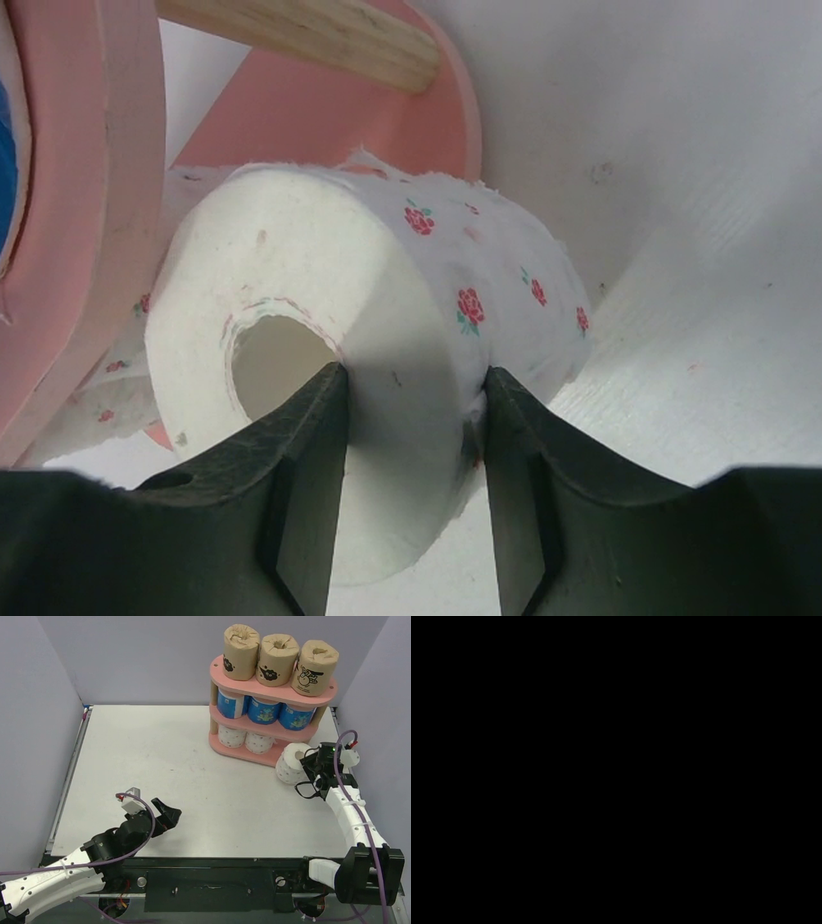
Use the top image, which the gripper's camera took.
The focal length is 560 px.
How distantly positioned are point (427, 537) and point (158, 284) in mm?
104

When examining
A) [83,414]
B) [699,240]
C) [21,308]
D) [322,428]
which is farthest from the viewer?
[83,414]

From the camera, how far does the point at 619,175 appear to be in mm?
249

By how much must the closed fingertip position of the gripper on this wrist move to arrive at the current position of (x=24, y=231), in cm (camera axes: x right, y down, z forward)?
(-11.2, -4.0, 1.2)

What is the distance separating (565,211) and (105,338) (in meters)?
0.200

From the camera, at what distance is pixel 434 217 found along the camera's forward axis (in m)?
0.143

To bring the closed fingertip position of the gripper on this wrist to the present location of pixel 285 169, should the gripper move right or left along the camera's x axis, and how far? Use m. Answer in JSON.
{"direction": "left", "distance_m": 0.032}

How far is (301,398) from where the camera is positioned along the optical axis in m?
0.114

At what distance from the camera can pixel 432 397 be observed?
12.4cm

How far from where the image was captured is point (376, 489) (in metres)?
0.136

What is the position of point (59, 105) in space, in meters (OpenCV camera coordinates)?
(-0.089, -0.051, 0.142)

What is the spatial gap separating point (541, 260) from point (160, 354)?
0.409 ft

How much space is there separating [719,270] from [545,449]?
0.604 feet

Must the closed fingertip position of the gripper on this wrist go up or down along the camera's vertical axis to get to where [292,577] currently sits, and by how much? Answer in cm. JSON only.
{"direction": "down", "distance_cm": 2.0}

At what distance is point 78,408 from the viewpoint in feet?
1.061

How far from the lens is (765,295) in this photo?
0.222 meters

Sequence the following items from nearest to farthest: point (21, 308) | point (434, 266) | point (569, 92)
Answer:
point (434, 266)
point (21, 308)
point (569, 92)

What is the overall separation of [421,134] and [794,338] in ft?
0.610

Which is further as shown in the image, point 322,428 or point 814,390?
point 814,390

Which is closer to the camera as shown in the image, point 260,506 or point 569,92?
point 260,506

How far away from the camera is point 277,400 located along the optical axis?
0.532 ft

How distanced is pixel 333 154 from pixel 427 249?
19.6 cm

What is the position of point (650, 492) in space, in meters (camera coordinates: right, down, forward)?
(0.030, 0.023, 0.068)

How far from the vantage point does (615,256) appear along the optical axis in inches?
10.03

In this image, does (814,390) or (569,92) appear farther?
(569,92)

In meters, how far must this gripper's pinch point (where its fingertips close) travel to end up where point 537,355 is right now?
0.041

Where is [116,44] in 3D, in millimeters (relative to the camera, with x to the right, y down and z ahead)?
(-68, -61, 129)
